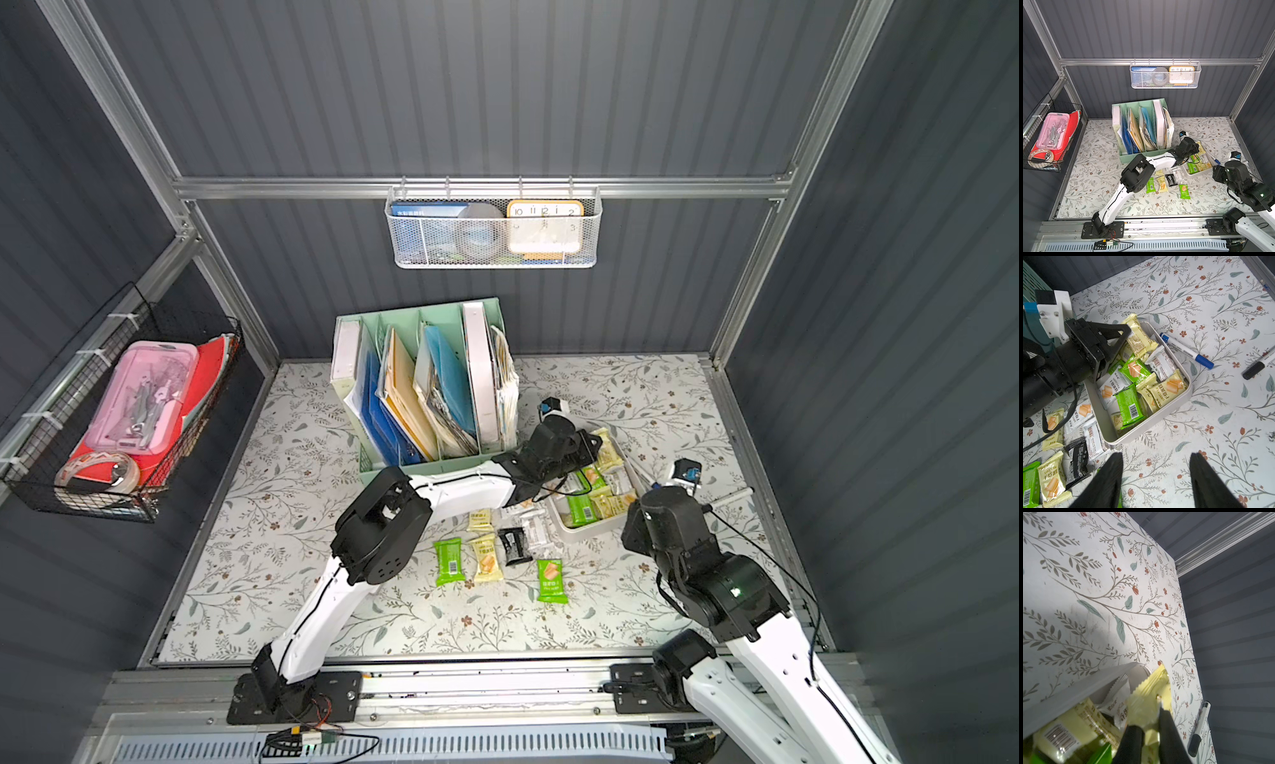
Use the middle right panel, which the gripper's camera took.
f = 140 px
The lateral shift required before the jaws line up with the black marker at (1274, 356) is 8.5 inches right.
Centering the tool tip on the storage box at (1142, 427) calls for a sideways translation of 1.2 inches left.
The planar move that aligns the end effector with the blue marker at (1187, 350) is 2.5 inches right and 0.1 inches up.
